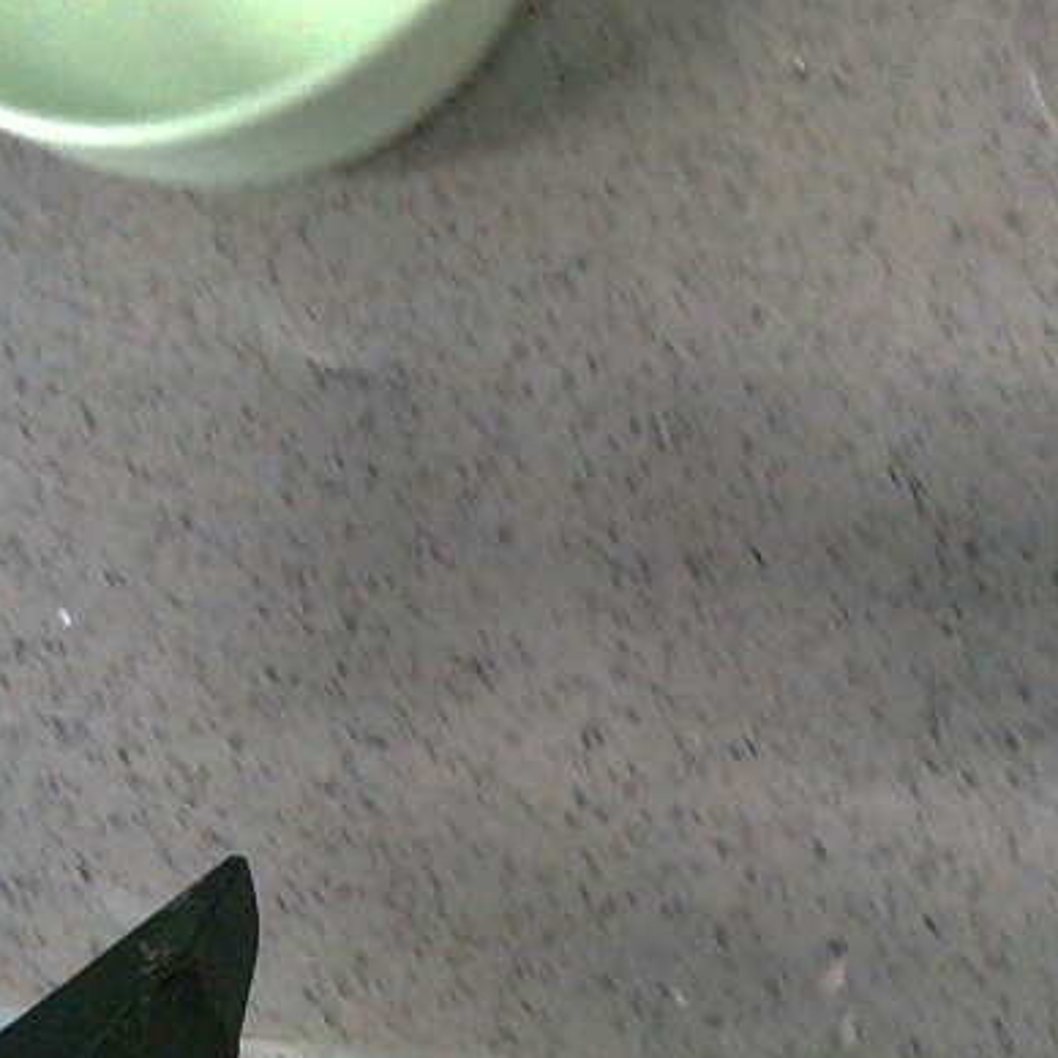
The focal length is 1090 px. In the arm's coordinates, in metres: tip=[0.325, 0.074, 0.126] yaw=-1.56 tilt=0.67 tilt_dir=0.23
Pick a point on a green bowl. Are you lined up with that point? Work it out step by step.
Green bowl: at (159, 77)
Where the gripper would land if lowered vertically: (721, 834)
Error right in the image ≈ -0.117 m
Error up in the image ≈ 0.154 m
Image right, in the arm's axes = (cos(yaw), sin(yaw)) = (cos(-1.56), sin(-1.56)) = (0.011, -1.000)
Image up, in the arm's axes = (-sin(yaw), cos(yaw)) = (1.000, 0.011)
Move = error right × image right + error up × image up = -0.117 × (0.011, -1.000) + 0.154 × (1.000, 0.011) = (0.153, 0.119) m
New position = tip + move = (0.325, 0.074) + (0.153, 0.119) = (0.478, 0.193) m
Length of the move = √(0.153² + 0.119²) = 0.194 m
Lined up (within 0.02 m)? 0.194 ≥ 0.02, so no
